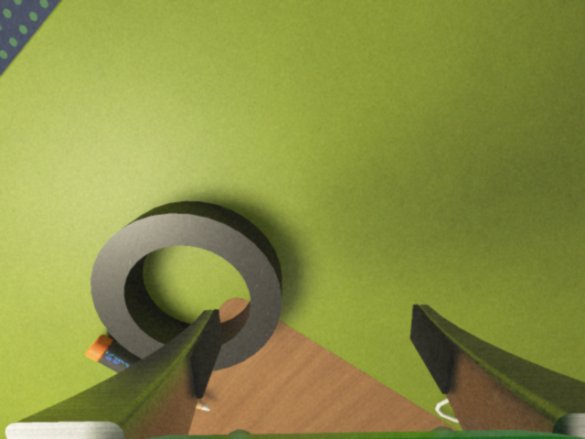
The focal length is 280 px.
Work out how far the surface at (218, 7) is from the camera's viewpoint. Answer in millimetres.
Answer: 142 mm.
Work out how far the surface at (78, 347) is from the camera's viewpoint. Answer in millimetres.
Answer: 213 mm.
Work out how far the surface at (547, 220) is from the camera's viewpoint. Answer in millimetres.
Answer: 186 mm.
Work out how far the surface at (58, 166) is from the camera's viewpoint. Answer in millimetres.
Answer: 167 mm.
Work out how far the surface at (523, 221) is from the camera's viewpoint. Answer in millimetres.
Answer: 186 mm.
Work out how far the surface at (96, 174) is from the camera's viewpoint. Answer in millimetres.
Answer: 169 mm.
